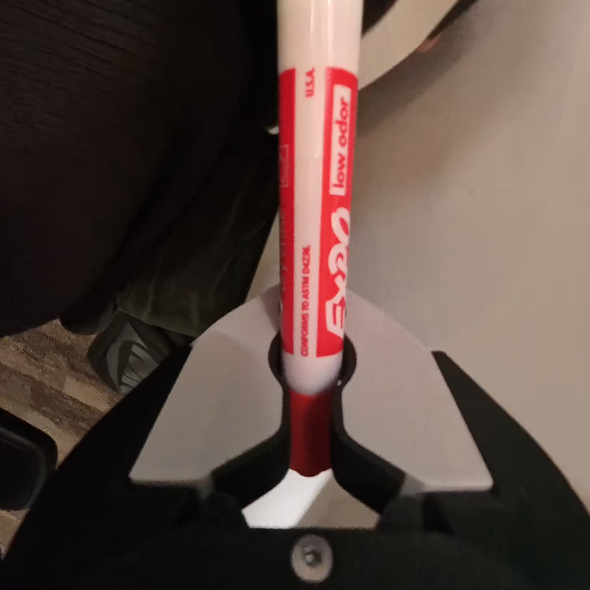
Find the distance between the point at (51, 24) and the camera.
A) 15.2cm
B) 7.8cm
A
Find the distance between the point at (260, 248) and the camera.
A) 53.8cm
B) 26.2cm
B
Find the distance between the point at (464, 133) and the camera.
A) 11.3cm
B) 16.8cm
B
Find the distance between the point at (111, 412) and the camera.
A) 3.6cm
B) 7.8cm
B
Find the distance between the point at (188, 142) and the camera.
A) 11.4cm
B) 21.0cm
B
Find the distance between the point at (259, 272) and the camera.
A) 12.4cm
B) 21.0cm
B
